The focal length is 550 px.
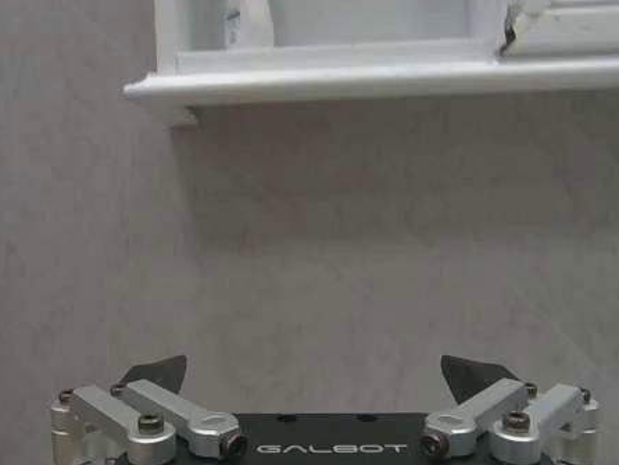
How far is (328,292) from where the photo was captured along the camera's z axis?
21.67 inches

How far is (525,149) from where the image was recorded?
545 mm

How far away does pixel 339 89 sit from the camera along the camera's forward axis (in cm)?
43.1

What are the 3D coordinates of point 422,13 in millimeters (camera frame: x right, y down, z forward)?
(110, -215, 541)

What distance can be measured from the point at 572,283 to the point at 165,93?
425 mm

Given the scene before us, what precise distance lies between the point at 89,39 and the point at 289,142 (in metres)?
0.231

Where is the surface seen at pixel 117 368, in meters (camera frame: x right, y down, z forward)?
(-0.201, 0.142, 0.558)

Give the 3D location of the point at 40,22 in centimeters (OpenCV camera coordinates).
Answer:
(-27.7, -21.6, 55.0)

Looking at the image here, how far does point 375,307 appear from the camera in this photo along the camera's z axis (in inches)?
21.67

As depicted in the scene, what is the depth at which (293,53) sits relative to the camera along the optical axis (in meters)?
0.447

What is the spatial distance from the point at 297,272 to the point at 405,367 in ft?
0.475

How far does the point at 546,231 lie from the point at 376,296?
0.586 ft

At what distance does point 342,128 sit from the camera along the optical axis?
0.546m

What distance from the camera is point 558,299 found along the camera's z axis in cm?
54.9

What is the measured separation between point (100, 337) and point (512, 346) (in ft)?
1.379

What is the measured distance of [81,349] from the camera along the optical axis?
55.7 cm

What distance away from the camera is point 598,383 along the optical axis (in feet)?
1.814

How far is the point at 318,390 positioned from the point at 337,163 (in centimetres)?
23.1
